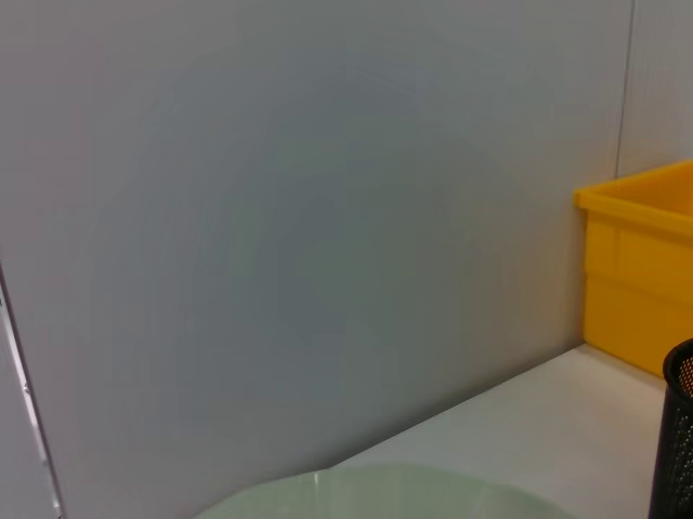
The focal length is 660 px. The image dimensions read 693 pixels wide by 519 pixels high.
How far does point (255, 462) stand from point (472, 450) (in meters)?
0.129

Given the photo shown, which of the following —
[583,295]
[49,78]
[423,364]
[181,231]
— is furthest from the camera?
[583,295]

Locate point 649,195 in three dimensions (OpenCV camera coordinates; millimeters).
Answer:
(225, -49, 483)

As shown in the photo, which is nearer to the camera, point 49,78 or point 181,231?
point 49,78

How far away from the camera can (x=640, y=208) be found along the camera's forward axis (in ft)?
1.357

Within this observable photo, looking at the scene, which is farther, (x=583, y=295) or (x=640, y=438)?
(x=583, y=295)

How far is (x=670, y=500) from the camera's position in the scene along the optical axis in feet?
0.876

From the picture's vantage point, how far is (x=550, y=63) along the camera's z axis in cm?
40.7

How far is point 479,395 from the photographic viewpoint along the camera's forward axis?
1.460 feet

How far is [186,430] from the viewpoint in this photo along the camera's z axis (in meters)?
0.332

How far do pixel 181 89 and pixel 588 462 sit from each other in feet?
0.971

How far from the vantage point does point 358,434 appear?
1.315 ft

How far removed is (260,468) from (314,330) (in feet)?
0.272

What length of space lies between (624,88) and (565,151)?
0.224ft

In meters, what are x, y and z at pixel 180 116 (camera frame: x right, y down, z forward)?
(-0.069, -0.063, 0.286)

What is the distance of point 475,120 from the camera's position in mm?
385

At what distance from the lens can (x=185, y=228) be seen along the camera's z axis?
0.991 ft

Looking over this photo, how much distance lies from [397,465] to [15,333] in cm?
17.2

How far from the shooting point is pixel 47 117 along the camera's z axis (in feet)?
0.845

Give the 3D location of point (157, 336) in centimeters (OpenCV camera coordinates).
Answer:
(-8.5, 3.5, 30.9)

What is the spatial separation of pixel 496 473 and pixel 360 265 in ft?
0.460

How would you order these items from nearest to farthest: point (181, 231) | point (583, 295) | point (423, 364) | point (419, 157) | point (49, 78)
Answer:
point (49, 78) < point (181, 231) < point (419, 157) < point (423, 364) < point (583, 295)

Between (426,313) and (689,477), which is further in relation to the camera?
(426,313)
